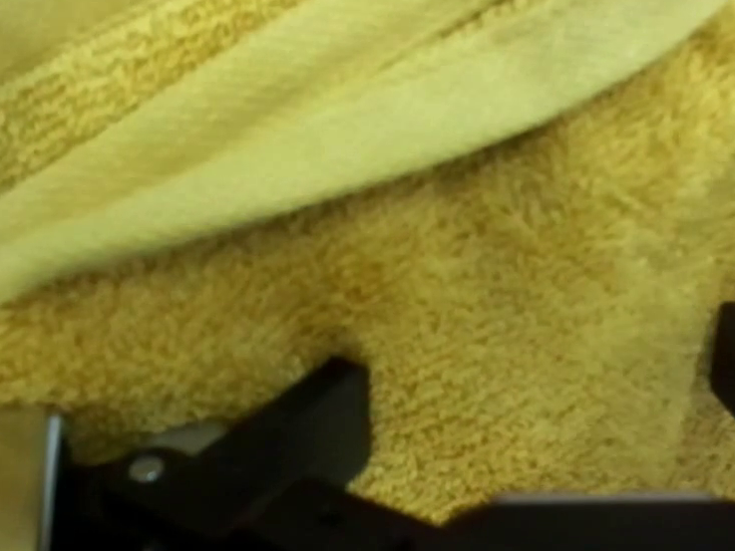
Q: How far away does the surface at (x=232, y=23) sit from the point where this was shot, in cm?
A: 12.0 centimetres
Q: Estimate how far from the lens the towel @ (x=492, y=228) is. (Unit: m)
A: 0.143 metres
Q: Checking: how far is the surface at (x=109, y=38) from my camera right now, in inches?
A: 4.6 inches
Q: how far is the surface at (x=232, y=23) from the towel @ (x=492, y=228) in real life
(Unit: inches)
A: 2.4 inches
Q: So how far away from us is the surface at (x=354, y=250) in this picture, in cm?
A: 13.6 centimetres
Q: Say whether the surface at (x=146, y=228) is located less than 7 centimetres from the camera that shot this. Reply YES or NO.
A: NO
